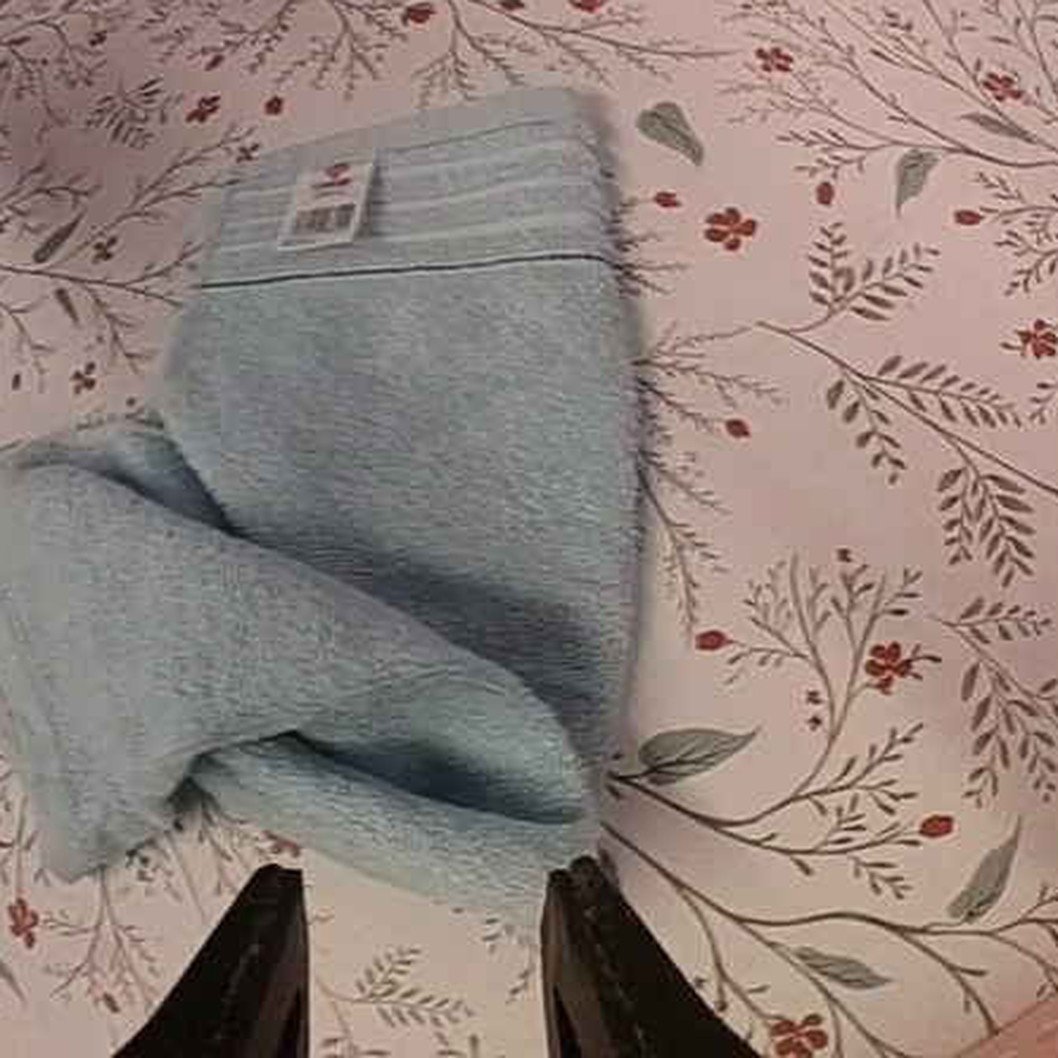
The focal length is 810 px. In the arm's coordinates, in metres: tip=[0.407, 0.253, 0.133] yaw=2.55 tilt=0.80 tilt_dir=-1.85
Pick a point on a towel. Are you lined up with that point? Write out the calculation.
Towel: pixel (333, 596)
Spot straight below the gripper: (552, 815)
Error right in the image: about -0.048 m
Error up in the image: about 0.055 m
Image right, in the arm's axes = (cos(yaw), sin(yaw)) = (cos(2.55), sin(2.55)) = (-0.830, 0.558)
Image up, in the arm's axes = (-sin(yaw), cos(yaw)) = (-0.558, -0.830)
Move = error right * image right + error up * image up = -0.048 * (-0.830, 0.558) + 0.055 * (-0.558, -0.830) = (0.009, -0.072) m
Goal = tip + move = (0.407, 0.253) + (0.009, -0.072) = (0.416, 0.181) m
Length of the move = sqrt(0.009^2 + (-0.072)^2) = 0.073 m
Lined up (within 0.02 m)? 0.073 >= 0.02, so no
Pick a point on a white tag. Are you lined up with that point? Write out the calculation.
White tag: pixel (328, 202)
Spot straight below the gripper: (552, 815)
Error right in the image: about -0.069 m
Error up in the image: about 0.204 m
Image right, in the arm's axes = (cos(yaw), sin(yaw)) = (cos(2.55), sin(2.55)) = (-0.830, 0.558)
Image up, in the arm's axes = (-sin(yaw), cos(yaw)) = (-0.558, -0.830)
Move = error right * image right + error up * image up = -0.069 * (-0.830, 0.558) + 0.204 * (-0.558, -0.830) = (-0.057, -0.208) m
Goal = tip + move = (0.407, 0.253) + (-0.057, -0.208) = (0.350, 0.045) m
Length of the move = sqrt((-0.057)^2 + (-0.208)^2) = 0.216 m
Lined up (within 0.02 m)? 0.216 >= 0.02, so no
